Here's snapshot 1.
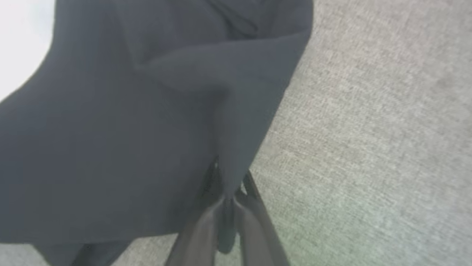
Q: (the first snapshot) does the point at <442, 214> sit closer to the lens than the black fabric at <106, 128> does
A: Yes
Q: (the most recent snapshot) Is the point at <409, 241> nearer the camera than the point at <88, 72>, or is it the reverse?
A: point at <409, 241>
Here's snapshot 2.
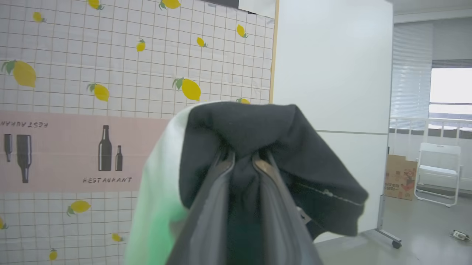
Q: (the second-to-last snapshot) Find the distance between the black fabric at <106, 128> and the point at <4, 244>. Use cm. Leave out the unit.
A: 9
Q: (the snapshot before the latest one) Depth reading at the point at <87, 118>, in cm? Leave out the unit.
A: 13
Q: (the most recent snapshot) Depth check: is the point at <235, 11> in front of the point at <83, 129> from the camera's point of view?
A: No
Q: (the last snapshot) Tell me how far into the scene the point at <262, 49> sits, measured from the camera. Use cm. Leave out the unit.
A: 71
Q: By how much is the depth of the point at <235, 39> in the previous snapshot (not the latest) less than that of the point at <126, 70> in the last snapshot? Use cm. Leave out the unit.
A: 45
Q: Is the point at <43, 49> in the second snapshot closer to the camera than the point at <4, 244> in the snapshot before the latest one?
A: No
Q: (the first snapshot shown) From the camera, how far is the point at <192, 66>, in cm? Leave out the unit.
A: 12
